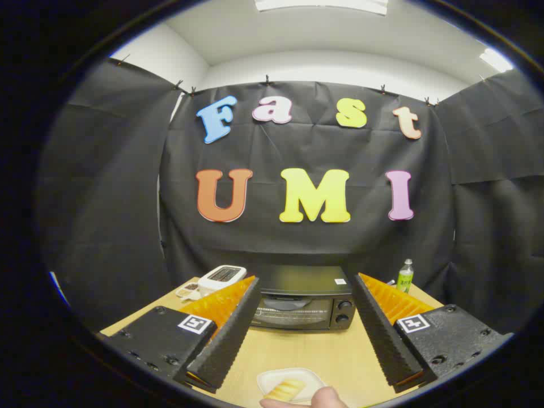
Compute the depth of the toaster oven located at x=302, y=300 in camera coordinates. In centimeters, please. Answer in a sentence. The depth of the toaster oven located at x=302, y=300 is 40.5 cm.
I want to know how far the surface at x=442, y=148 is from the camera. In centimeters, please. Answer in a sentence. The z-distance from the camera to the surface at x=442, y=148 is 69.7 cm.
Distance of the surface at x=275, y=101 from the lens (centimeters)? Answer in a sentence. The camera is separated from the surface at x=275, y=101 by 95.6 cm.
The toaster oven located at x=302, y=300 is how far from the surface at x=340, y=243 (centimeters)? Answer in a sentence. The toaster oven located at x=302, y=300 lies at a distance from the surface at x=340, y=243 of about 47.6 cm.
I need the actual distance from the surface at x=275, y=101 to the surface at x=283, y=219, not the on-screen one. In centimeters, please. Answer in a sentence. Going straight from the surface at x=275, y=101 to the surface at x=283, y=219 covers 81.8 cm.
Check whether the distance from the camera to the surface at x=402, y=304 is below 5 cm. no
